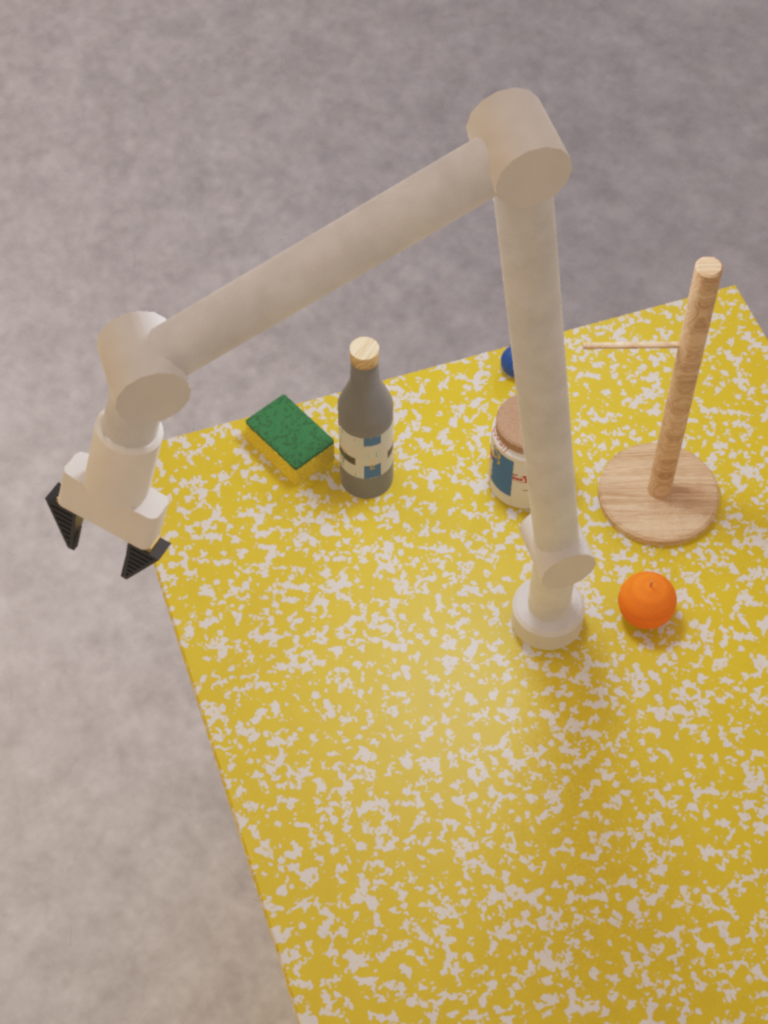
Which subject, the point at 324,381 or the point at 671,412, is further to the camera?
the point at 324,381

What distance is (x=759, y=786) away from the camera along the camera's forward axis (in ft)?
5.861

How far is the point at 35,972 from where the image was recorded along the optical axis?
2.397 m

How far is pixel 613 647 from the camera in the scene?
6.156 feet

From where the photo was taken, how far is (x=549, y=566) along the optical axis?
1736 mm

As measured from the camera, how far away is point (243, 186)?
3212mm

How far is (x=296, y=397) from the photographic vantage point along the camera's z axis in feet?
9.655

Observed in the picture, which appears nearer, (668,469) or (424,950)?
(424,950)

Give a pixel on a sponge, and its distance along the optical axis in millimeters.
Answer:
(290,439), 1983 millimeters

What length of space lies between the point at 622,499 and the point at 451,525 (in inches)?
7.60

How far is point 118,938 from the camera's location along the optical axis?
242.3cm

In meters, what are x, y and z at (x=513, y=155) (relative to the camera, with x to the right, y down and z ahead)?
(0.091, -0.252, 1.243)

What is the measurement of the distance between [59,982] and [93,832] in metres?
0.220

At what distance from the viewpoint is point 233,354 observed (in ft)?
9.824

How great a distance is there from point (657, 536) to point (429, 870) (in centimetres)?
46.1

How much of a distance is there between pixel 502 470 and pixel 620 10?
184.2cm

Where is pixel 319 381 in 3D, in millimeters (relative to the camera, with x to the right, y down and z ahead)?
(-108, -219, 2961)

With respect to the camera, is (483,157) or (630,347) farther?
(630,347)
